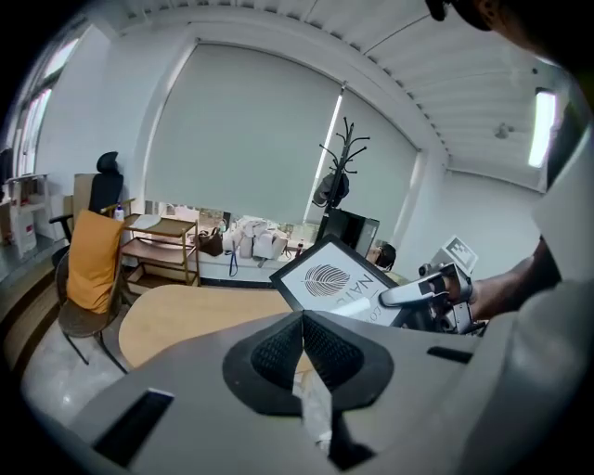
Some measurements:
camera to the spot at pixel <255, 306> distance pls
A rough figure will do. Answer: 0.68 m
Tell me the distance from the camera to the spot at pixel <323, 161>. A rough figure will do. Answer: 1.38 m
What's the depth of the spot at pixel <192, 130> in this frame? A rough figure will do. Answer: 0.88 m
